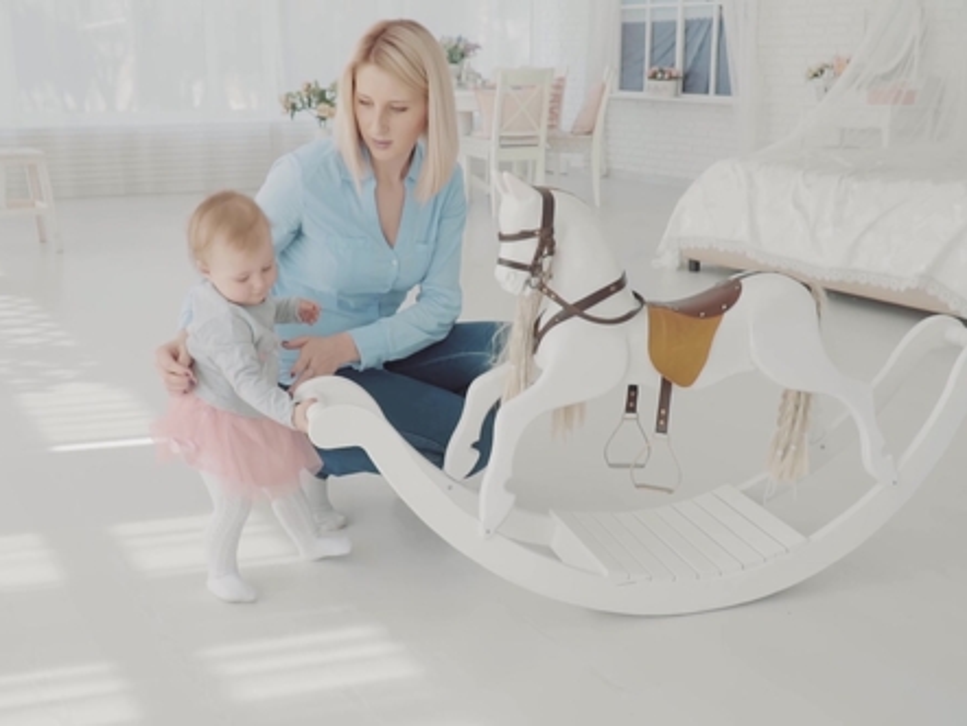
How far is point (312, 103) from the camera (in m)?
7.02
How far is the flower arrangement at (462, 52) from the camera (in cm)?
742.6
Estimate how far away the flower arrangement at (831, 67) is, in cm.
679.7
